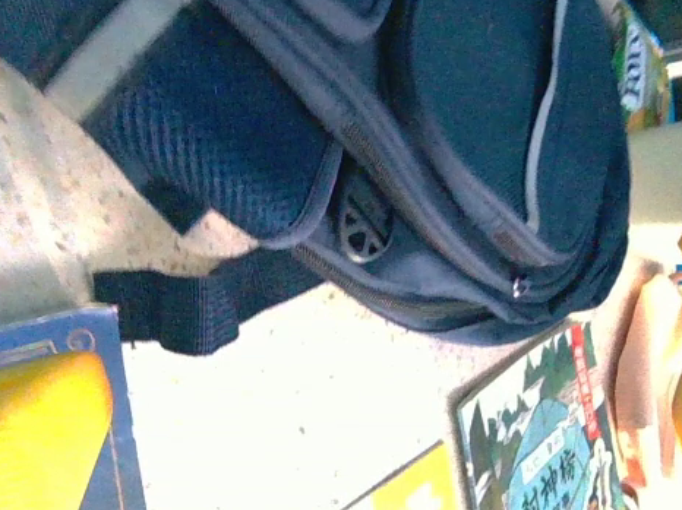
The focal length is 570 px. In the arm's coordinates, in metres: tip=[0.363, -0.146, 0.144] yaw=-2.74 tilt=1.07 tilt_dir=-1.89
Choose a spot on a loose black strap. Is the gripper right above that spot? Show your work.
Loose black strap: pixel (192, 309)
Going straight down, the gripper lands at: (63, 353)
Offset right in the image ~ 0.020 m
Offset up in the image ~ 0.014 m
Image right, in the arm's axes = (cos(yaw), sin(yaw)) = (cos(-2.74), sin(-2.74)) = (-0.920, -0.391)
Image up, in the arm's axes = (-sin(yaw), cos(yaw)) = (0.391, -0.920)
Move = offset right * image right + offset up * image up = 0.020 * (-0.920, -0.391) + 0.014 * (0.391, -0.920) = (-0.013, -0.021) m
Target = tip + move = (0.363, -0.146) + (-0.013, -0.021) = (0.350, -0.167) m
Length of the move = sqrt((-0.013)**2 + (-0.021)**2) = 0.025 m
Lined up (within 0.02 m)? 0.025 >= 0.02, so no
